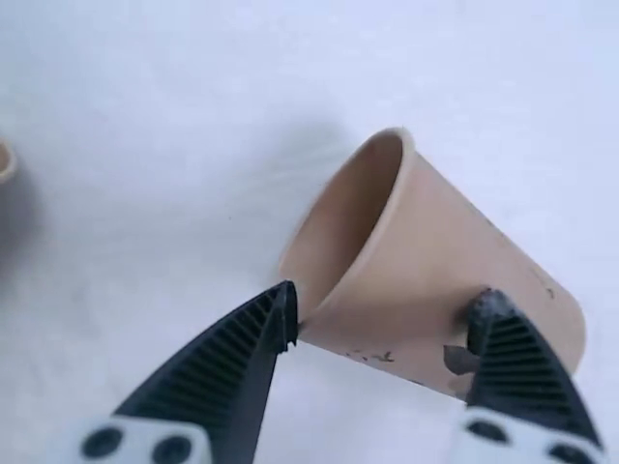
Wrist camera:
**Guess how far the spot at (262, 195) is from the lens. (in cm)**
17.4 cm

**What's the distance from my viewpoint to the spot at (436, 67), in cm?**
16.4 cm

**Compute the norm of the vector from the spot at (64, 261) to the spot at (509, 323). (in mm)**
166 mm

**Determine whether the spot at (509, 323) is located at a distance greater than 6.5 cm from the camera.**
yes

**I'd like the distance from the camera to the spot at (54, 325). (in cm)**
18.6 cm

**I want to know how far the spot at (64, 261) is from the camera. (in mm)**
178 mm

